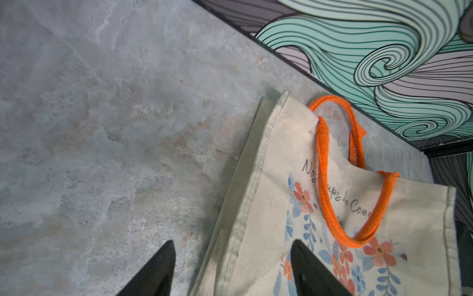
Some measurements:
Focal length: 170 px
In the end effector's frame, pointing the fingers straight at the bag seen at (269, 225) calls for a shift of 0.042 metres right and 0.076 metres down.
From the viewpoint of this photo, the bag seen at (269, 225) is 0.198 metres away.
